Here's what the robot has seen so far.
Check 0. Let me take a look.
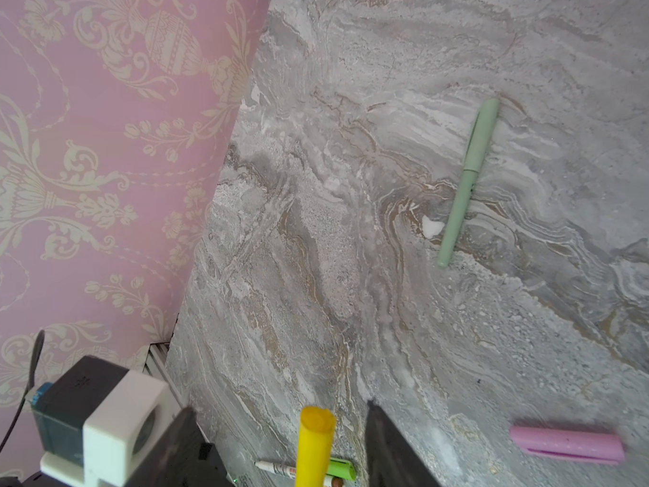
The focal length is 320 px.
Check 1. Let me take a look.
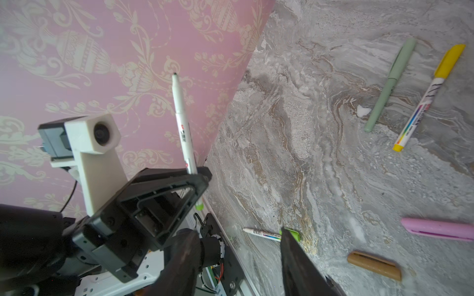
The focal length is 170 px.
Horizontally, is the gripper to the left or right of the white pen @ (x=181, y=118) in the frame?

right

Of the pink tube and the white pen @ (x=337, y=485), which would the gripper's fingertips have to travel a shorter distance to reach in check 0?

pink tube

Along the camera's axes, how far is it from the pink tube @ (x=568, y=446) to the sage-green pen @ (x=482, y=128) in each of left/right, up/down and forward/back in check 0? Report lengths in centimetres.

left 1.8; up 21.5; forward 6.1

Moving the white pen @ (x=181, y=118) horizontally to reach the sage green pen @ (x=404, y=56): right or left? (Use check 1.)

right

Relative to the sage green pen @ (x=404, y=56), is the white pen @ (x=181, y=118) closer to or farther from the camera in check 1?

closer

